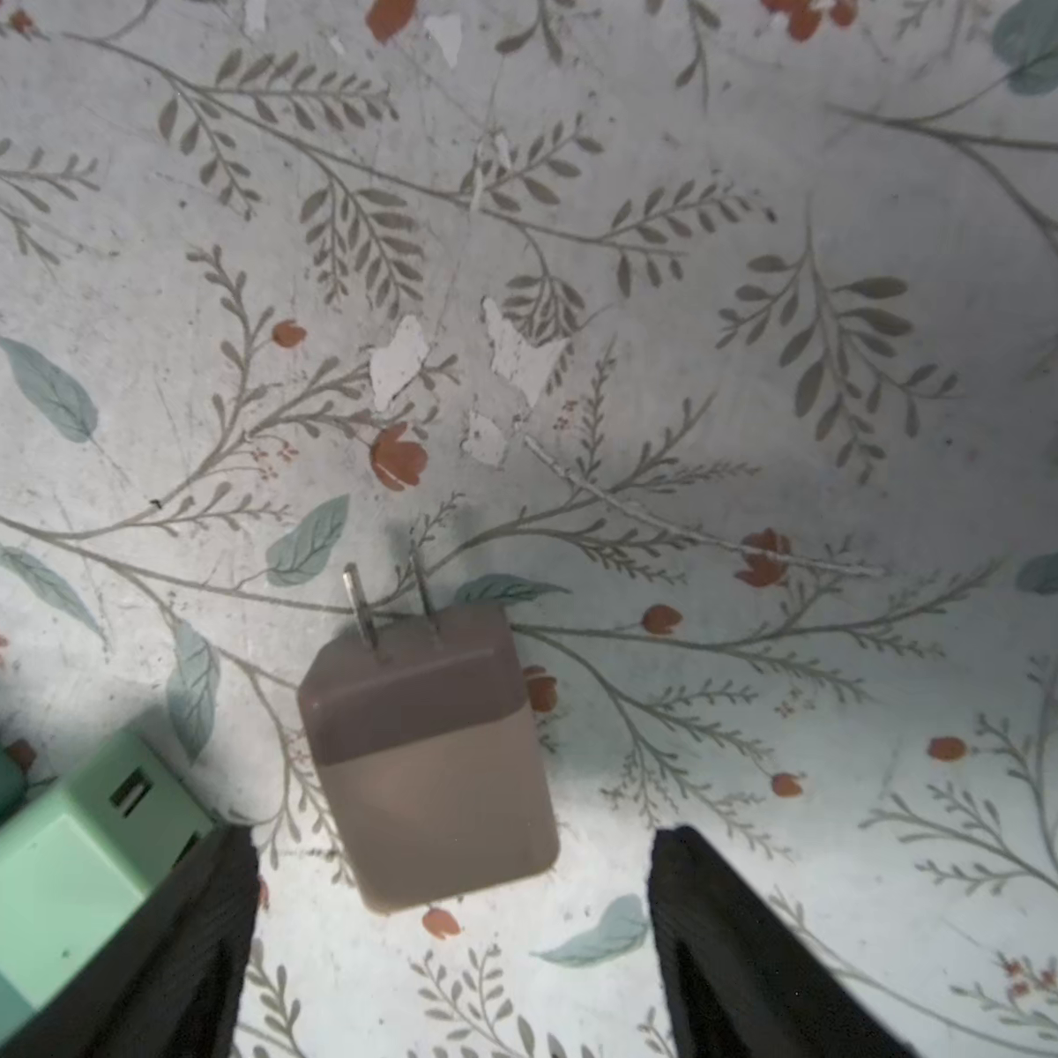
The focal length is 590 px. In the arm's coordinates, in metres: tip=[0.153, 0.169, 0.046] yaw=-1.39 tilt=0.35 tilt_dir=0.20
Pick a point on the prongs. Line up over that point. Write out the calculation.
Prongs: at (360, 607)
Where the gripper would land: (468, 807)
Gap right in the image ~ -0.024 m
Gap up in the image ~ 0.029 m
Image right, in the arm's axes = (cos(yaw), sin(yaw)) = (cos(-1.39), sin(-1.39)) = (0.180, -0.984)
Image up, in the arm's axes = (-sin(yaw), cos(yaw)) = (0.984, 0.180)
Move = gap right * image right + gap up * image up = -0.024 * (0.180, -0.984) + 0.029 * (0.984, 0.180) = (0.024, 0.029) m
New position = tip + move = (0.153, 0.169) + (0.024, 0.029) = (0.177, 0.198) m
Distance to move = sqrt(0.024**2 + 0.029**2) = 0.038 m
Already lined up (within 0.02 m)? 0.038 >= 0.02, so no
